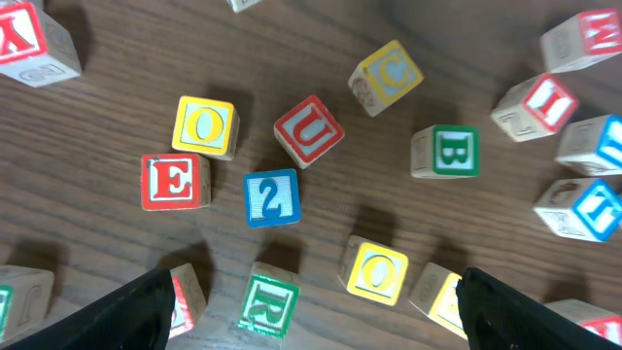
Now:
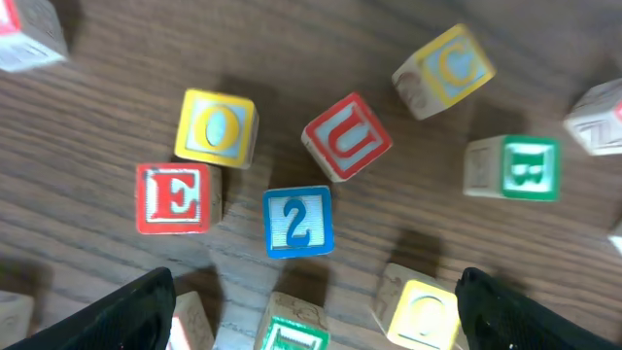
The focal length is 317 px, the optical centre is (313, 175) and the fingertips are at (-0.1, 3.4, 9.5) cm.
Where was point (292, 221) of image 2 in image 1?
[266, 197]
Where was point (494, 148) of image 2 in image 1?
[428, 136]
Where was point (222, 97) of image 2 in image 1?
[208, 101]
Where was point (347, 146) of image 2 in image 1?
[309, 136]
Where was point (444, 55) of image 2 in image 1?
[383, 64]
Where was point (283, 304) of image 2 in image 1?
[262, 269]
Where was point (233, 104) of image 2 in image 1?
[217, 106]
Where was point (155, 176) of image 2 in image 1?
[156, 164]
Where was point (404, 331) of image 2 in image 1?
[360, 283]
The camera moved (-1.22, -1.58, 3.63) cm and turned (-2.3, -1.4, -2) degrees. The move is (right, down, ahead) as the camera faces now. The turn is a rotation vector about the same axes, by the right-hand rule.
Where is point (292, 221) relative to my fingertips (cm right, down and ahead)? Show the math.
Match in image 1: (266, 197)
Lens distortion: small
Corrected for the turn = (266, 197) rotated by (2.3, 1.4, 2) degrees = (273, 183)
Parallax in y = 183 − 221 = -38 px
Pixels from centre = 183 − 175 = 8 px
Depth = (focal length × move down − pixels from centre × move ahead) ÷ parallax = (317 × (-1.58) − 8 × 3.63) ÷ (-38) = (-500.86 − 29.04) ÷ (-38) = -529.9 ÷ (-38) = 13.9 cm
Right of the camera = (x − centre x) × depth ÷ focal length = (292 − 313) × 13.9 ÷ 317 = -0.9 cm
Down from the camera = (y − centre y) × depth ÷ focal length = (221 − 175) × 13.9 ÷ 317 = 2.0 cm
Offset = (right, down, depth) − fingertips = (-0.9, 2.0, 13.9) − (-0.1, 3.4, 9.5) = (-0.8, -1.4, 4.4) cm
Is that point where the fingertips would close? no
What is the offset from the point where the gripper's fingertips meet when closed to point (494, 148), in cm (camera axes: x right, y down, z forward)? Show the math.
Match in image 1: (428, 136)
Lens distortion: small
Corrected for the turn = (428, 136) rotated by (2.3, 1.4, 2) degrees = (439, 127)
Parallax in x = 439 − 494 = -55 px
Pixels from centre = 439 − 313 = 126 px
Depth = (focal length × move right − pixels from centre × move ahead) ÷ parallax = (317 × (-1.22) − 126 × 3.63) ÷ (-55) = (-386.74 − 457.38) ÷ (-55) = -844.12 ÷ (-55) = 15.3 cm
Right of the camera = (x − centre x) × depth ÷ focal length = (494 − 313) × 15.3 ÷ 317 = 8.7 cm
Down from the camera = (y − centre y) × depth ÷ focal length = (148 − 175) × 15.3 ÷ 317 = -1.3 cm
Offset = (right, down, depth) − fingertips = (8.7, -1.3, 15.3) − (-0.1, 3.4, 9.5) = (8.8, -4.7, 5.8) cm
Is that point where the fingertips would close? no
